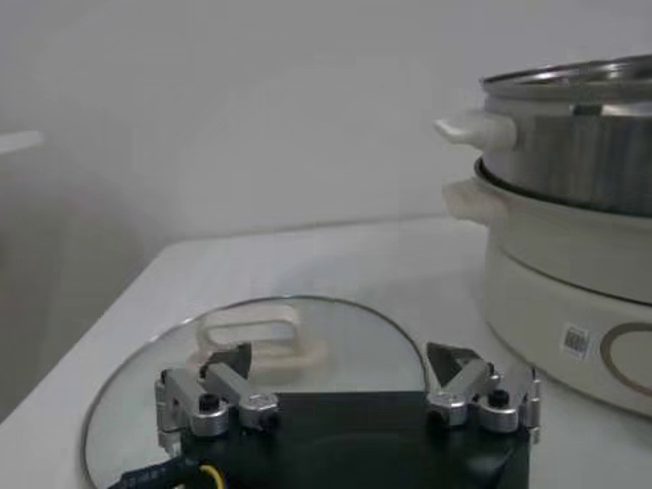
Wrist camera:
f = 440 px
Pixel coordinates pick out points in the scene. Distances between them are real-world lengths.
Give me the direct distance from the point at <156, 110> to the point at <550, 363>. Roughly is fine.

roughly 62 cm

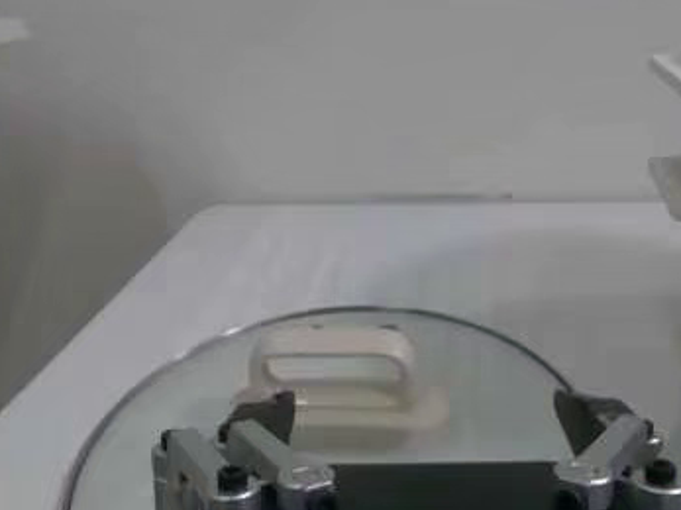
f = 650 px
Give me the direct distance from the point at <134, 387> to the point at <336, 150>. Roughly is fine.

roughly 35 cm

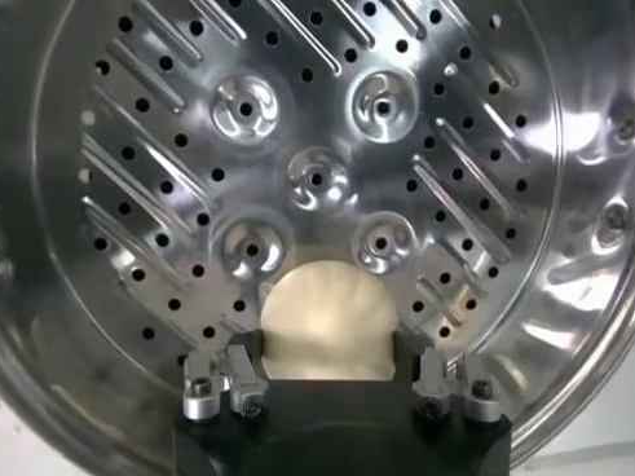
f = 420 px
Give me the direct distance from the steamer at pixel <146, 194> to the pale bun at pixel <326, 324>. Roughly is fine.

roughly 12 cm

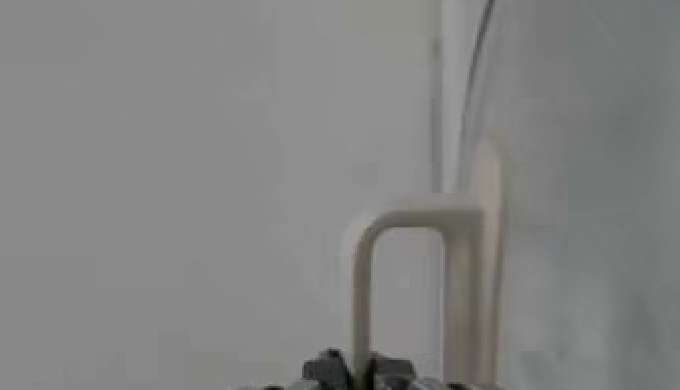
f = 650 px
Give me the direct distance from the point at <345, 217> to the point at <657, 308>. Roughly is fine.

roughly 38 cm

